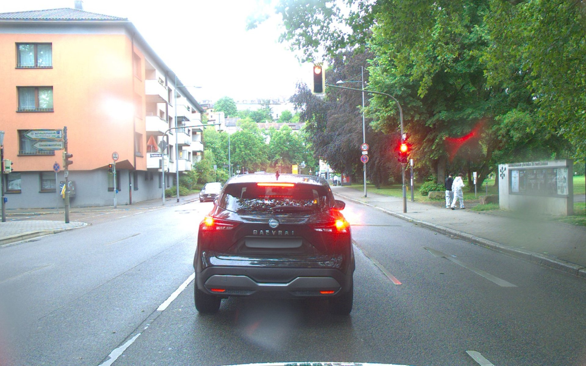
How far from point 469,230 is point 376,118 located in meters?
22.0

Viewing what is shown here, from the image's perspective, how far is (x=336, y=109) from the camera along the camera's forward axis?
55.5 metres

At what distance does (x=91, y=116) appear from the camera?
33.2 m

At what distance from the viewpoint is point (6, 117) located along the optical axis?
3281 cm

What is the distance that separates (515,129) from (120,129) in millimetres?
25118

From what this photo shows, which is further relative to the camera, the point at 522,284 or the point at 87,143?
the point at 87,143

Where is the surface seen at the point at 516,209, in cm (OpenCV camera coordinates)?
(860, 110, 1939)

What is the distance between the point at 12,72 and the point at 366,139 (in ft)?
98.1

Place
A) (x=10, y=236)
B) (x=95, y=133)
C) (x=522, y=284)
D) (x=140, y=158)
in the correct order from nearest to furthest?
1. (x=522, y=284)
2. (x=10, y=236)
3. (x=95, y=133)
4. (x=140, y=158)

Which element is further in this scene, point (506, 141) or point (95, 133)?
point (95, 133)

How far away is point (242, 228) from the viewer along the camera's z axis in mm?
5096

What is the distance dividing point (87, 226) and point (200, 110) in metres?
56.8

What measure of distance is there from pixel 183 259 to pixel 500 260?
6.34 metres

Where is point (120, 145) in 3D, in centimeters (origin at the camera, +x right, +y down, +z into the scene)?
(-1203, -222, 3336)

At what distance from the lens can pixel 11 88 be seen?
3274 cm

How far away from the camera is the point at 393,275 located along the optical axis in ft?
27.3

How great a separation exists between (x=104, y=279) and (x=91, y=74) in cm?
2869

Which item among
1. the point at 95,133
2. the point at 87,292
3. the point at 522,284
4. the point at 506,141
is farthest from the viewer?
the point at 95,133

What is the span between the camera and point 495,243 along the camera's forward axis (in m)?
12.0

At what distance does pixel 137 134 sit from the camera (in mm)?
37119

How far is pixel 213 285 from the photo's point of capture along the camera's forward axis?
200 inches

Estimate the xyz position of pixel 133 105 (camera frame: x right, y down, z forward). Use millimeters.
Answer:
(-11669, -5075, 35079)

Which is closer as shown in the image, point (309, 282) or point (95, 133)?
point (309, 282)
